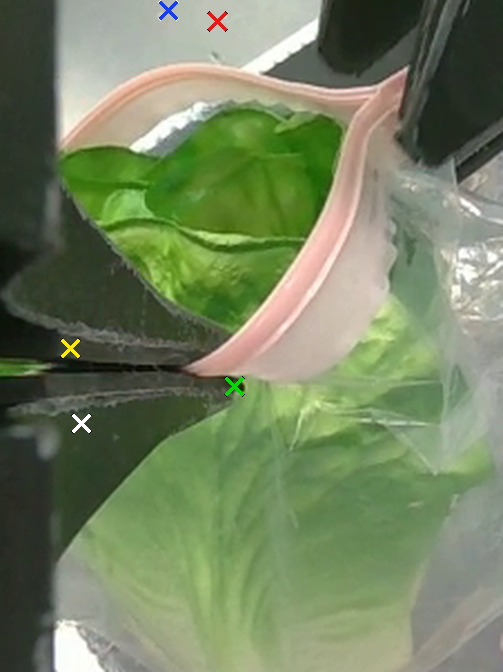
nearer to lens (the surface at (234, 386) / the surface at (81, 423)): The surface at (81, 423)
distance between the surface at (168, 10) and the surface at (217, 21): 3.3 cm
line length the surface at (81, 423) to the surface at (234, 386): 6.2 cm
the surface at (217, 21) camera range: 54.8 cm
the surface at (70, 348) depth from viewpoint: 8.5 cm
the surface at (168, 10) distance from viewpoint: 55.6 cm
